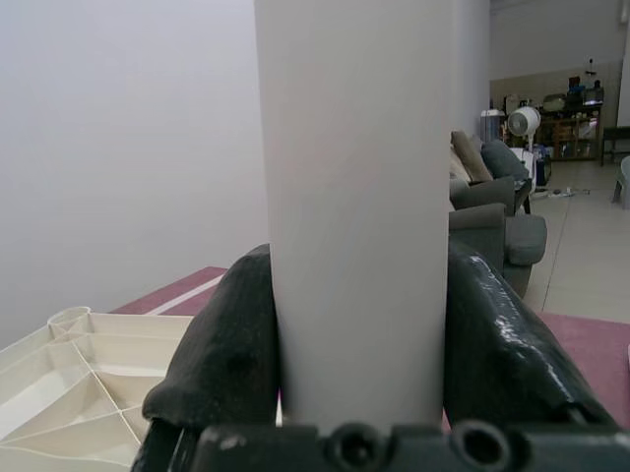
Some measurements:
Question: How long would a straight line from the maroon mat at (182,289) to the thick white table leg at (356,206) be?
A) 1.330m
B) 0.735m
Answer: B

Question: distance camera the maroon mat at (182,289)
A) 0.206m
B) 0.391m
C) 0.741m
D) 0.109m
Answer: C

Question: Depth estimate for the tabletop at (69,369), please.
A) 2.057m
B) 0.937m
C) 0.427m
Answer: C

